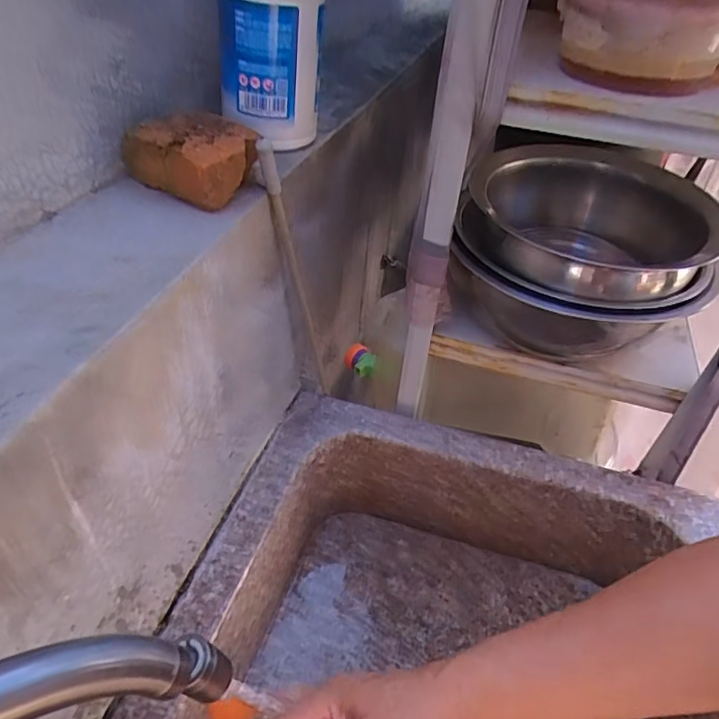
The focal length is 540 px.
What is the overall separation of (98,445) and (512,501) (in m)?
0.498

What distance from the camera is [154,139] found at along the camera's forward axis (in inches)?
17.64

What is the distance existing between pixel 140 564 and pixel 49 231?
269 mm

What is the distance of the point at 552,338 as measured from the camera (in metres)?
0.591

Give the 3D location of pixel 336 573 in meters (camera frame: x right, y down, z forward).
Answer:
(-0.031, 0.284, 0.723)

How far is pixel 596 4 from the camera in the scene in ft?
1.467

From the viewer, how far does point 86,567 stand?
0.372m

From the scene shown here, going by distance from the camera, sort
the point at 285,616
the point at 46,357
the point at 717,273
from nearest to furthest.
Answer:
the point at 46,357
the point at 717,273
the point at 285,616

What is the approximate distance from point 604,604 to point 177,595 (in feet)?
1.273

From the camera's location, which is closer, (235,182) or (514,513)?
(235,182)

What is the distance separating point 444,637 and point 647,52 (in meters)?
0.644

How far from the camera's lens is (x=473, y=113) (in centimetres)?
47.2

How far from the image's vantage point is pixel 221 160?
439 millimetres

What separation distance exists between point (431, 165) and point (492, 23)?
134 millimetres

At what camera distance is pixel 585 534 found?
666 mm

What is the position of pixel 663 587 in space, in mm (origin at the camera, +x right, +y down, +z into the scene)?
(174, 131, 312)

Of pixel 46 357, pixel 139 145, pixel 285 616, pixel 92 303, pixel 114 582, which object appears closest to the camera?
pixel 46 357

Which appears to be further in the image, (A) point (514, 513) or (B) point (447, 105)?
(A) point (514, 513)

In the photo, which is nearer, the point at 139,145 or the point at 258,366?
the point at 139,145

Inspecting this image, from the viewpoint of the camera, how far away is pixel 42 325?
33.6cm

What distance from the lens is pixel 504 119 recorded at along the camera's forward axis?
476mm

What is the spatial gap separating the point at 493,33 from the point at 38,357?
15.68 inches

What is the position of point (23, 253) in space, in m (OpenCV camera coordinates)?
(-0.234, -0.074, 0.379)
